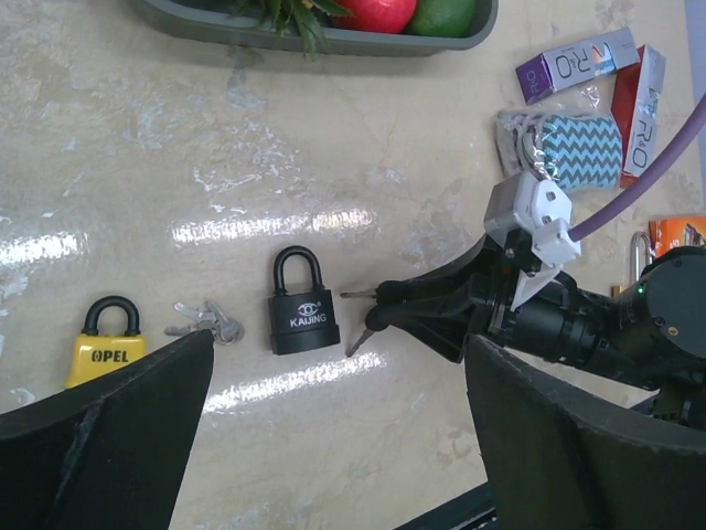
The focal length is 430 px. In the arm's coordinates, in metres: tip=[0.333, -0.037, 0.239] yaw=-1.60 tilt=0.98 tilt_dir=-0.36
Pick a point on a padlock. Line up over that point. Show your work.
Padlock: at (302, 319)
Spot straight below the gripper: (225, 313)
Gap right in the image: about 0.057 m
Gap up in the image: about -0.004 m
Image right, in the arm's axes = (cos(yaw), sin(yaw)) = (cos(-1.60), sin(-1.60)) = (-0.029, -1.000)
Image up, in the arm's axes = (-sin(yaw), cos(yaw)) = (1.000, -0.029)
Move = gap right * image right + gap up * image up = 0.057 * (-0.029, -1.000) + (-0.004) * (1.000, -0.029) = (-0.006, -0.057) m
Goal = tip + move = (0.333, -0.037) + (-0.006, -0.057) = (0.327, -0.094) m
Length of the move = sqrt((-0.006)^2 + (-0.057)^2) = 0.057 m
Lined up already (within 0.02 m)? 0.057 >= 0.02, so no
